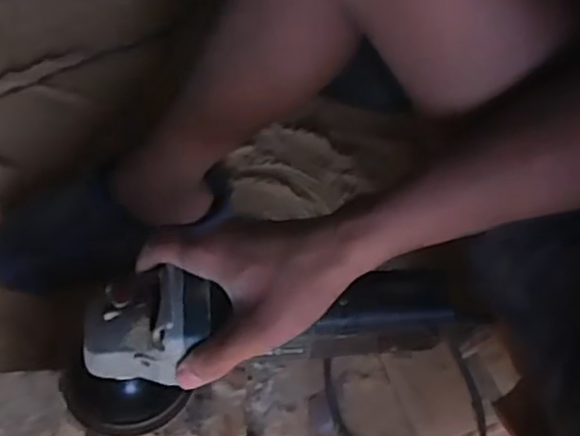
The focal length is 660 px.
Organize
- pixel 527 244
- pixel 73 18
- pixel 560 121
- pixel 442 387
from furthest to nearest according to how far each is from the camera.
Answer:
pixel 73 18 → pixel 442 387 → pixel 527 244 → pixel 560 121

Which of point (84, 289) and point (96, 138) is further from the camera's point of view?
point (96, 138)

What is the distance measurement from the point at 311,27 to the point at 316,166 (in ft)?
1.226

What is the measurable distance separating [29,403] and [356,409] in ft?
1.096

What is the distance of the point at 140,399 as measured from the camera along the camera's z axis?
0.472m

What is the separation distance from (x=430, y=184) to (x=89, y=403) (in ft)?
0.932

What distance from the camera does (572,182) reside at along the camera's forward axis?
0.389 metres

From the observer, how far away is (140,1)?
94.4cm

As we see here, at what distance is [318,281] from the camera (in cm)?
40.1

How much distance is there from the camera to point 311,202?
32.58 inches

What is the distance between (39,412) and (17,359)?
22.1 centimetres

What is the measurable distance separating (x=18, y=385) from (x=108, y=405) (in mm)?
121

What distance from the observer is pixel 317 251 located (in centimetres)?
40.0

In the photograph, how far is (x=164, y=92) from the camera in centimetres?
84.9

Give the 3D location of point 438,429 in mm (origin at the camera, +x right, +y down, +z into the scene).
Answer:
(153, 218, 686)

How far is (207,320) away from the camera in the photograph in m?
0.416

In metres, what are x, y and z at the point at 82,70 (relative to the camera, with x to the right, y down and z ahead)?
(-0.274, -0.195, 0.864)

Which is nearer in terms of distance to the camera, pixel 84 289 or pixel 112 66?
pixel 84 289

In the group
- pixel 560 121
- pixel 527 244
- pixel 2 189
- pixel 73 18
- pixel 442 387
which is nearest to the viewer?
pixel 560 121

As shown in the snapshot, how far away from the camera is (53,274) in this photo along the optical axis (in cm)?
72.2

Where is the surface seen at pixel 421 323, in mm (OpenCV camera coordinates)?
(91, 72, 455)

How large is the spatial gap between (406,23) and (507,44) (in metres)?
0.068

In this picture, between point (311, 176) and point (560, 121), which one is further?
point (311, 176)
